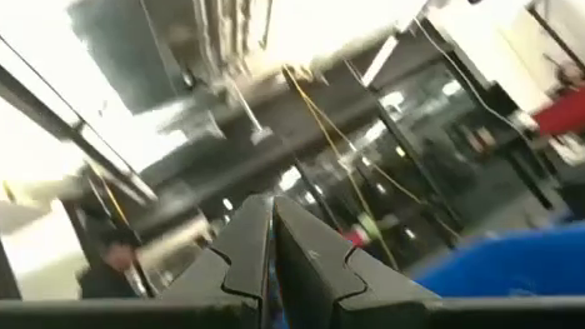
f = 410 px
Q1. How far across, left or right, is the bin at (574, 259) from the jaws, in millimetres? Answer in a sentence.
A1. To be in line with the bin at (574, 259), the fingertips should slide 319 mm to the right.

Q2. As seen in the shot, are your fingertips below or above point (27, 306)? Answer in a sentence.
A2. The fingertips appear above point (27, 306) in the shot.

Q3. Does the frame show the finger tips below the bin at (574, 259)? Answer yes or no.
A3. No.

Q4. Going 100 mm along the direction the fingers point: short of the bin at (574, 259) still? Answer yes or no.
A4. Yes

